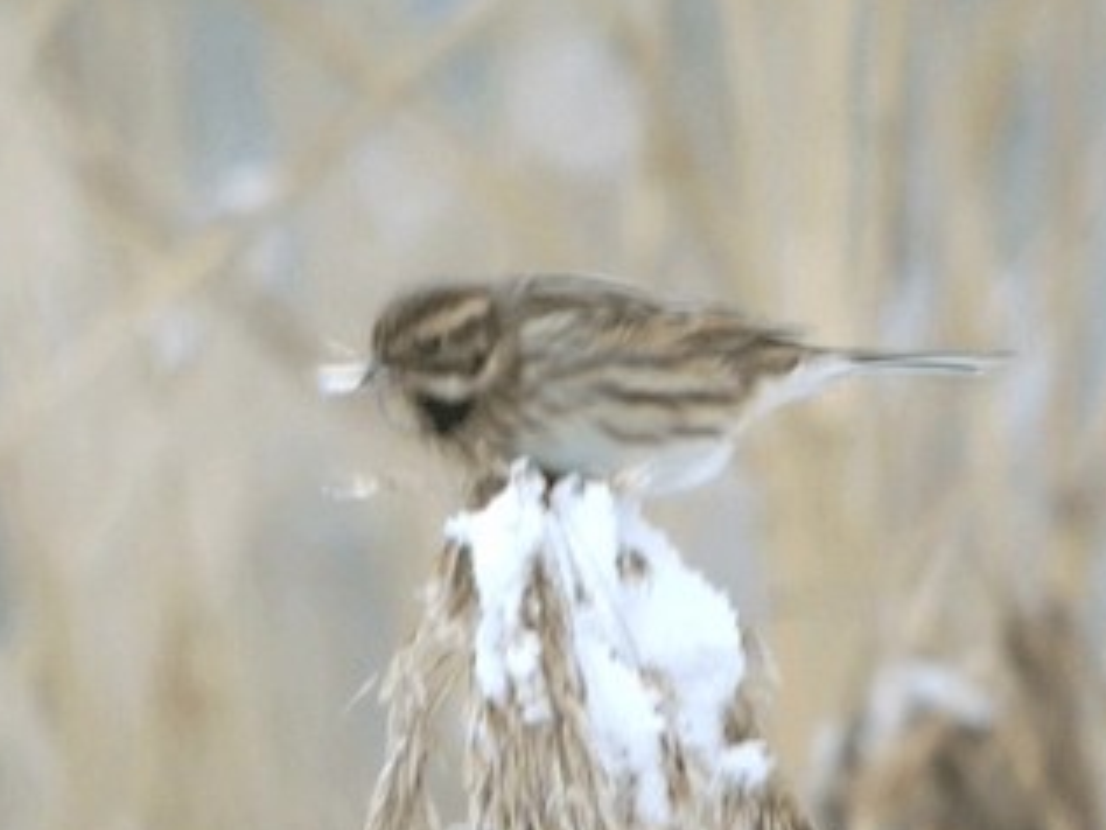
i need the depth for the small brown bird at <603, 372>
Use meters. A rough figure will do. roughly 1.0 metres
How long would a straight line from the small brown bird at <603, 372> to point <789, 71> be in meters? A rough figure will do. roughly 0.3 metres
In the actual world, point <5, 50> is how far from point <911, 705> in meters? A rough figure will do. roughly 0.3 metres
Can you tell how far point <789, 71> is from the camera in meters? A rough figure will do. roughly 1.3 metres
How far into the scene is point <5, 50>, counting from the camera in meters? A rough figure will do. roughly 1.4 metres
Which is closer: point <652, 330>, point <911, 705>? point <652, 330>
